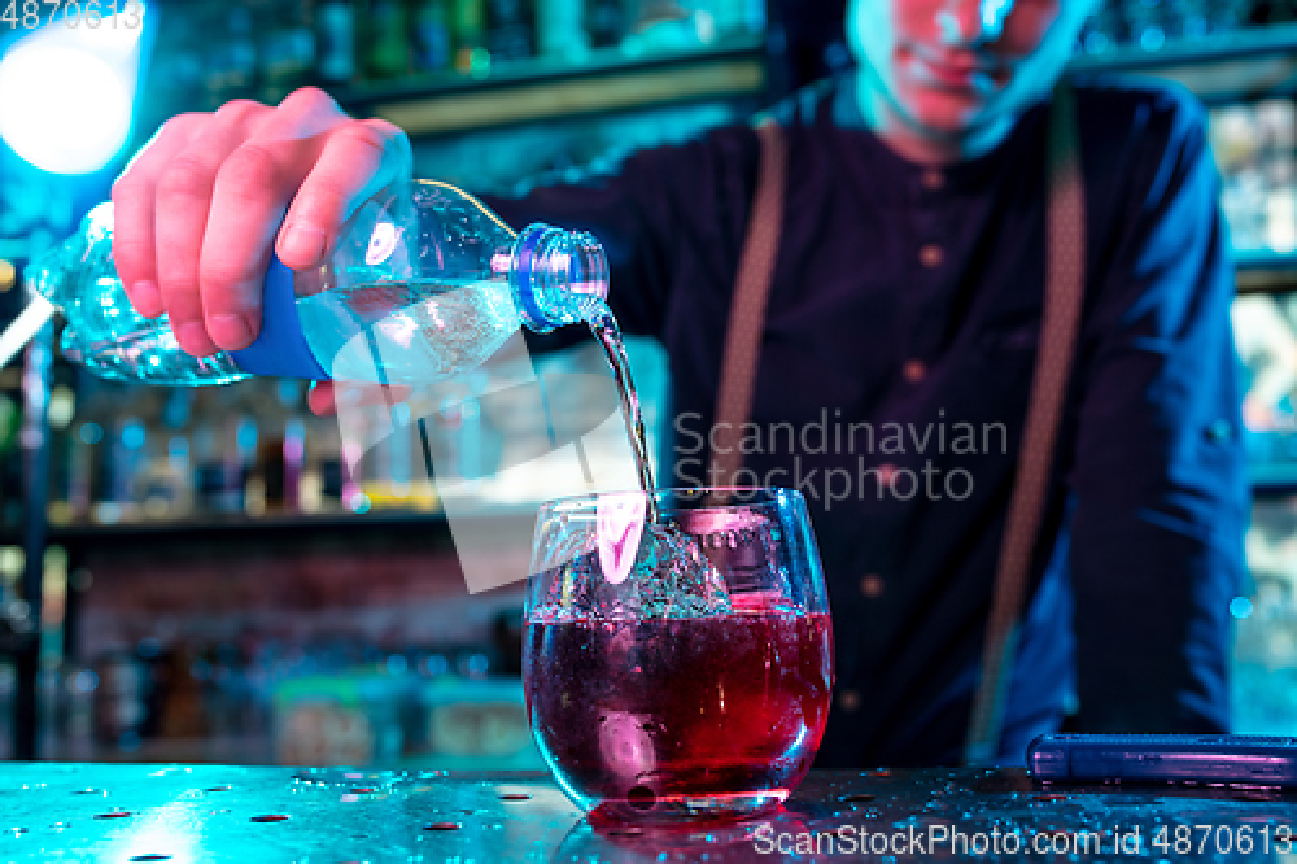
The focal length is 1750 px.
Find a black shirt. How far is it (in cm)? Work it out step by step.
Location: (955, 400)
Edges: (732, 131), (1225, 722)
Apparent size = sqrt((1225 - 732)^2 + (722 - 131)^2) = 770 px
True size: about 43.7 cm
Depth = focal length * true size / apparent size = 1750 * 43.7 / 770 = 99.3 cm
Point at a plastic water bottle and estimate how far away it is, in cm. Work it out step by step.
Location: (356, 302)
Edges: (66, 328), (605, 271)
Apparent size = sqrt((605 - 66)^2 + (328 - 271)^2) = 542 px
True size: about 21.5 cm
Depth = focal length * true size / apparent size = 1750 * 21.5 / 542 = 69.4 cm
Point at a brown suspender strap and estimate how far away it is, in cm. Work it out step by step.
Location: (1038, 426)
Edges: (981, 764), (1070, 89)
Apparent size = sqrt((1070 - 981)^2 + (764 - 89)^2) = 681 px
True size: about 37.8 cm
Depth = focal length * true size / apparent size = 1750 * 37.8 / 681 = 97.1 cm
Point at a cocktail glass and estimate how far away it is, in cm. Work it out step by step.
Location: (678, 652)
Edges: (675, 821), (678, 491)
Apparent size = sqrt((678 - 675)^2 + (821 - 491)^2) = 330 px
True size: about 10.4 cm
Depth = focal length * true size / apparent size = 1750 * 10.4 / 330 = 55.2 cm
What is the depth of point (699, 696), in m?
0.544
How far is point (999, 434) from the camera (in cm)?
99.0
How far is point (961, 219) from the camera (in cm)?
101.3
